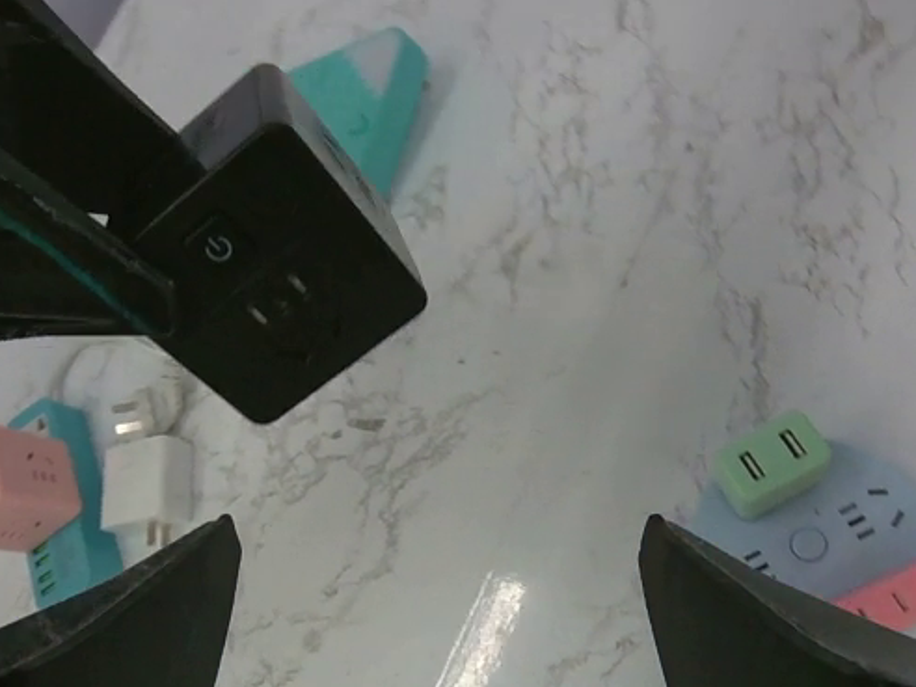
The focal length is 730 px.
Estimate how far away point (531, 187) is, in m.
0.463
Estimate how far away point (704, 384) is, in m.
0.386
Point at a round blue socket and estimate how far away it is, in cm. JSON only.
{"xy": [862, 525], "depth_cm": 31.3}
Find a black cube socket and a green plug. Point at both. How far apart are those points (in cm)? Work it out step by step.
Black cube socket: pixel (283, 252), depth ≈ 16.7 cm
Green plug: pixel (775, 464), depth ≈ 29.1 cm
Difference across the image ≈ 17.7 cm
Depth difference = 29.1 − 16.7 = 12.4 cm
Total distance = √(difference across the image² + depth difference²) = √(17.7² + 12.4²) = 21.6 cm
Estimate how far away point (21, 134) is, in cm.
19.4
